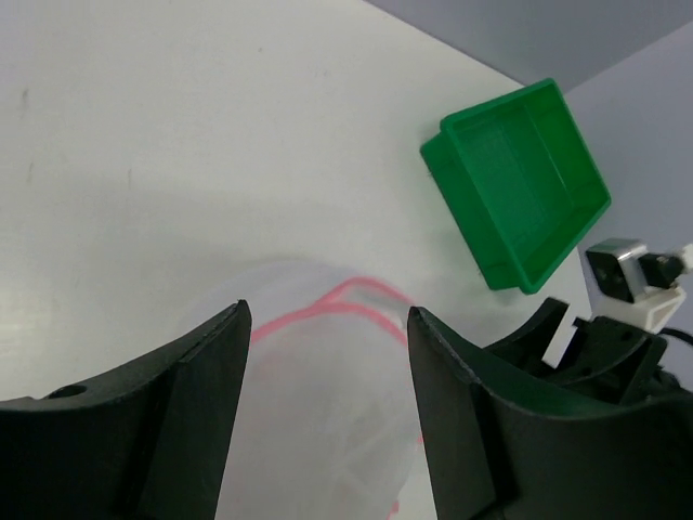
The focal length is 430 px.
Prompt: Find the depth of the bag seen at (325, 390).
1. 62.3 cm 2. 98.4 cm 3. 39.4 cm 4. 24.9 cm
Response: 3. 39.4 cm

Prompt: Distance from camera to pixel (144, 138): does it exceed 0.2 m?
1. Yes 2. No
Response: 1. Yes

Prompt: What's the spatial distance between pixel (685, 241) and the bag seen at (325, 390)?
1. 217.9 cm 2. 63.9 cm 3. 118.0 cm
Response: 2. 63.9 cm

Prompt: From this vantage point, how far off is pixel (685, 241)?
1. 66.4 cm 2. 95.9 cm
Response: 1. 66.4 cm

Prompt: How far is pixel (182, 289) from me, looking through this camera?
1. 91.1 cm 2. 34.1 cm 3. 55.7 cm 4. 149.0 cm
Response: 2. 34.1 cm

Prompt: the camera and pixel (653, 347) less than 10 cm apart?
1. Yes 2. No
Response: 2. No

